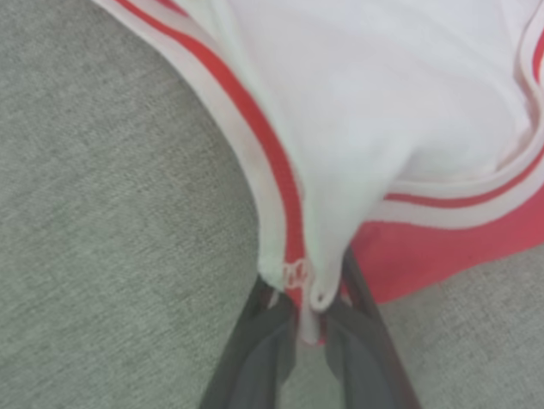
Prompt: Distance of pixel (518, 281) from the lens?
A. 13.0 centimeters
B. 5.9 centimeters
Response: A.

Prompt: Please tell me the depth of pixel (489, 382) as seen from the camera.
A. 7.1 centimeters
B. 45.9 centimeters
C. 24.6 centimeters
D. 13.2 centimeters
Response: D.

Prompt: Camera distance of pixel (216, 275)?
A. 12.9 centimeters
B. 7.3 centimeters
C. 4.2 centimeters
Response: A.

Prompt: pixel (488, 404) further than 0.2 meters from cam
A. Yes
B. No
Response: B.

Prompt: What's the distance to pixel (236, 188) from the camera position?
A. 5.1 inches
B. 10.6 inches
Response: A.

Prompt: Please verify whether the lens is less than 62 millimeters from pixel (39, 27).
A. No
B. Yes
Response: A.

